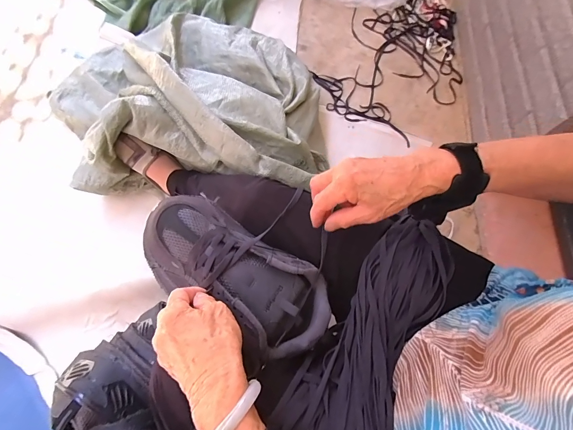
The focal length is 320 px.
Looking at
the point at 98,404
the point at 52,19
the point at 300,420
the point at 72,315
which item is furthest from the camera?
the point at 52,19

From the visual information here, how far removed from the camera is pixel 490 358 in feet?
0.953

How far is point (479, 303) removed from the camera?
1.183 feet

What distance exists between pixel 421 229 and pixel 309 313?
0.566ft

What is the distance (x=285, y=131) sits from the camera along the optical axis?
0.705 meters

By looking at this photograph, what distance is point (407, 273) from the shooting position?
0.375m

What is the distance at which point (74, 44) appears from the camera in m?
1.041

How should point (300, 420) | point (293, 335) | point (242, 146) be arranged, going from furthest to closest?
point (242, 146), point (293, 335), point (300, 420)

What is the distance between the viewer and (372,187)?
31.9 centimetres

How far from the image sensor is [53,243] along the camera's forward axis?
2.415ft

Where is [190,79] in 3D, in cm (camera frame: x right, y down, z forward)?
(-22.7, -31.9, 75.1)

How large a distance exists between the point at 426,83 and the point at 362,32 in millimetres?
296

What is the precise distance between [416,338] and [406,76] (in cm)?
91.7

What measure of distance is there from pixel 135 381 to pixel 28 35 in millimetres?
1203

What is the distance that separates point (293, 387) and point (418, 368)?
0.136m

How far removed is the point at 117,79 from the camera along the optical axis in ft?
3.021

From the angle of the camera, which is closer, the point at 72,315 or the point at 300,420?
the point at 300,420

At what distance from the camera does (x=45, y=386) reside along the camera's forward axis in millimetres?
657

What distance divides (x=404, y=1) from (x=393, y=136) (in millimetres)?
563

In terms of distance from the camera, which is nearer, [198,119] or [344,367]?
[344,367]

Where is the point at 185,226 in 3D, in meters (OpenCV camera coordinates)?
(-0.117, 0.014, 0.373)

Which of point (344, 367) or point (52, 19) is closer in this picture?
point (344, 367)

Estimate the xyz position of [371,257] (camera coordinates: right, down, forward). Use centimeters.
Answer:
(10.2, 5.2, 38.6)
